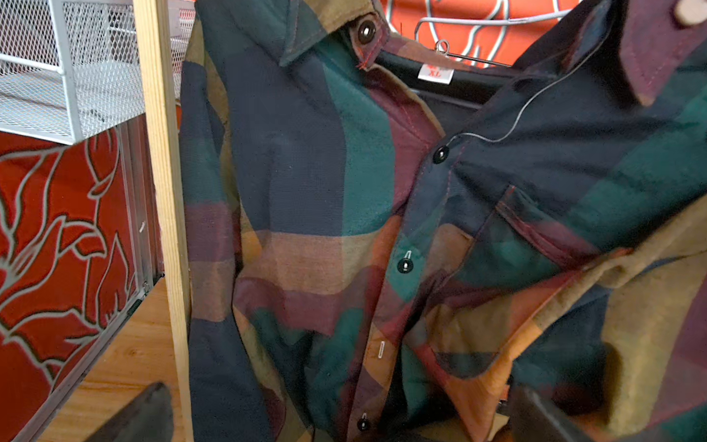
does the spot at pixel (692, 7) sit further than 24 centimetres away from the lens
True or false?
False
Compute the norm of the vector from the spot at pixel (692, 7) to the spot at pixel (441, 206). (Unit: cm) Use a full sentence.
The spot at pixel (441, 206) lies at a distance from the spot at pixel (692, 7) of about 14.5 centimetres.
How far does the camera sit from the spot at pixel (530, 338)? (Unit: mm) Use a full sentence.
Seen from the camera, the spot at pixel (530, 338) lies at a depth of 173 millimetres.
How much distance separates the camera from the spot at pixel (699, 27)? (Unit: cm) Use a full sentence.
The range from the camera to the spot at pixel (699, 27) is 15.0 centimetres.
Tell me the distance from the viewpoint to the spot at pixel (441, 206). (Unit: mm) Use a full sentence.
Measured from the camera, the spot at pixel (441, 206) is 234 millimetres away.
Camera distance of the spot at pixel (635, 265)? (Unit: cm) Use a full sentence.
From where the picture was taken, the spot at pixel (635, 265) is about 16.3 centimetres away.
